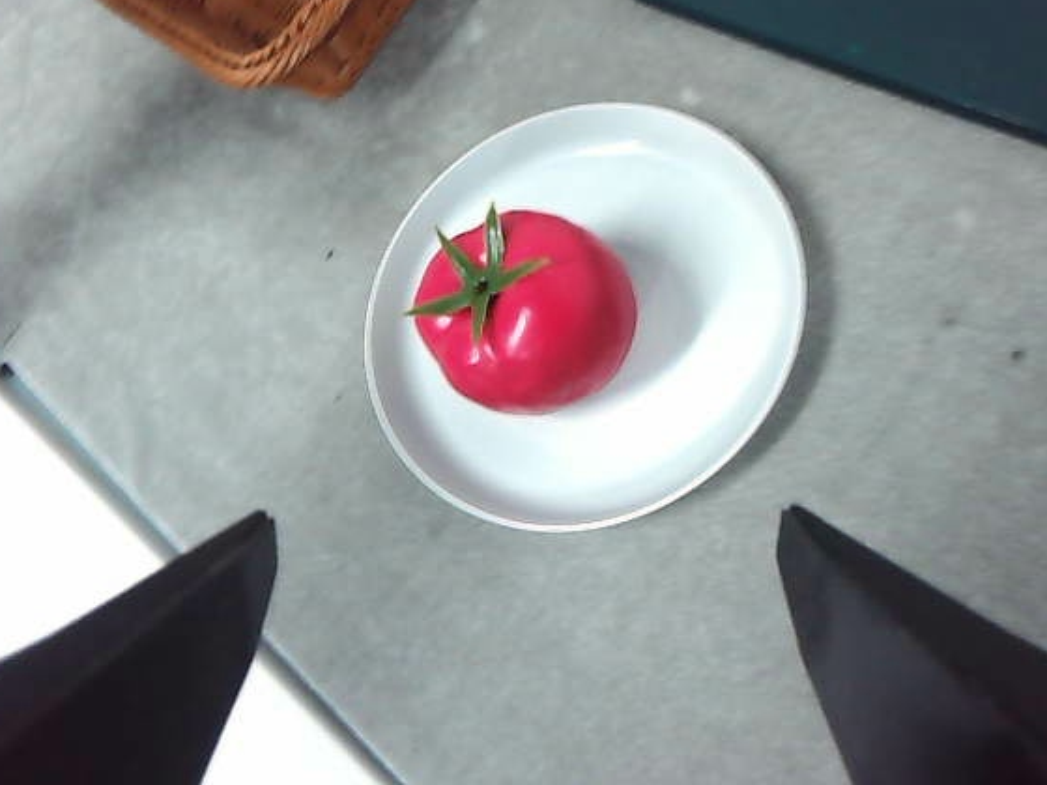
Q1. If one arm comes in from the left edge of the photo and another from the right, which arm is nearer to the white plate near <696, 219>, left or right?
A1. right

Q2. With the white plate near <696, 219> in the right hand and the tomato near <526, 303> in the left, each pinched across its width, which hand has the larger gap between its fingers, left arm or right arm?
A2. right arm

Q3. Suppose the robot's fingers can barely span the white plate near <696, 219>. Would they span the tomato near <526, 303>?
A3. yes

